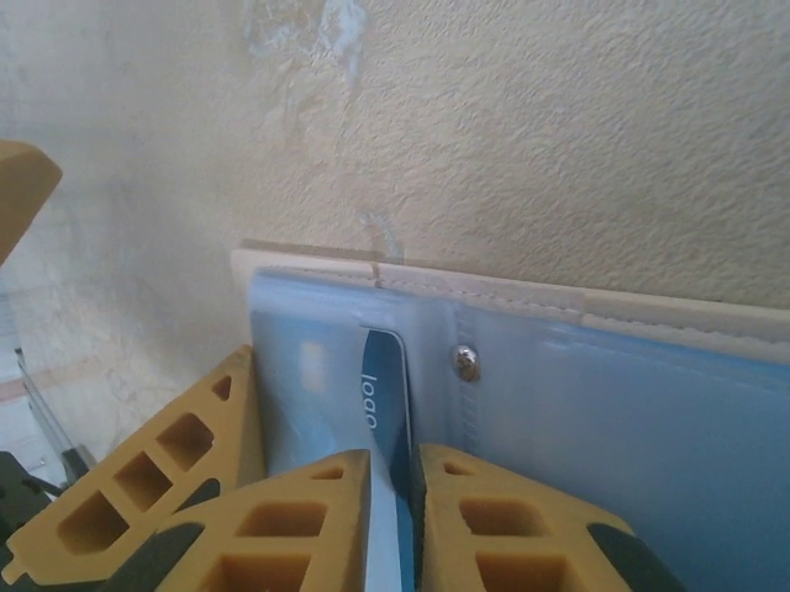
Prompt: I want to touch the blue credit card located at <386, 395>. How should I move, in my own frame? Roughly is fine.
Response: About 0 centimetres left, 1 centimetre up and 1 centimetre forward.

